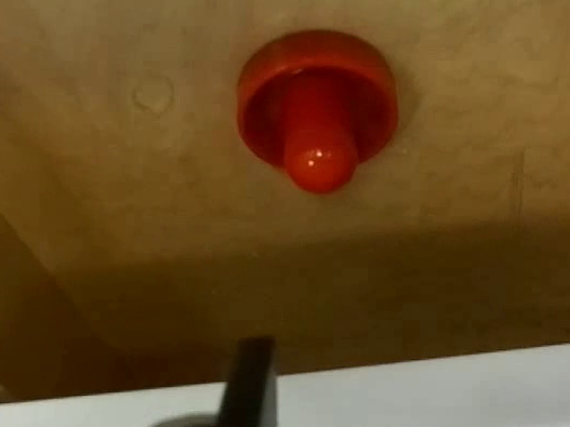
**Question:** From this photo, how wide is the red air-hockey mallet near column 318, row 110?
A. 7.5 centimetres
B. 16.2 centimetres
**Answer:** A. 7.5 centimetres

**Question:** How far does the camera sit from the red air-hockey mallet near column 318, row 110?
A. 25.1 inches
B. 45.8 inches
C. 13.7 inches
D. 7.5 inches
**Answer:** C. 13.7 inches

